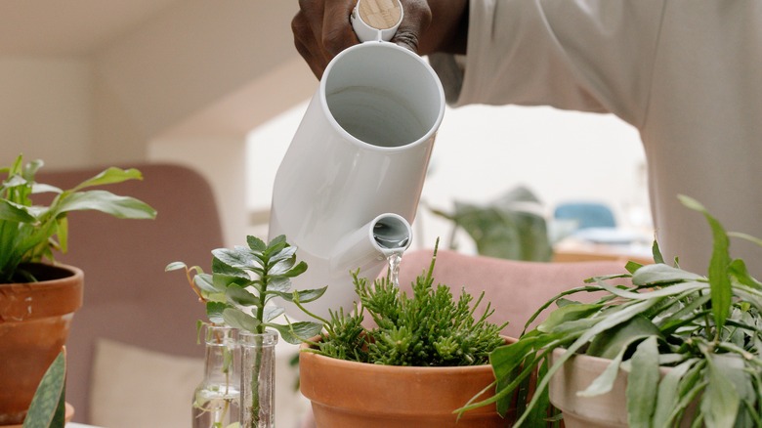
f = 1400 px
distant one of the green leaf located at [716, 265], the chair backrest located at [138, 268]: chair backrest
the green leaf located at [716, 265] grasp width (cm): 1.6
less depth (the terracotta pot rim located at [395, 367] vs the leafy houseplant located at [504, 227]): terracotta pot rim
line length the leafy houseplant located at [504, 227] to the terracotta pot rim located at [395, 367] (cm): 195.2
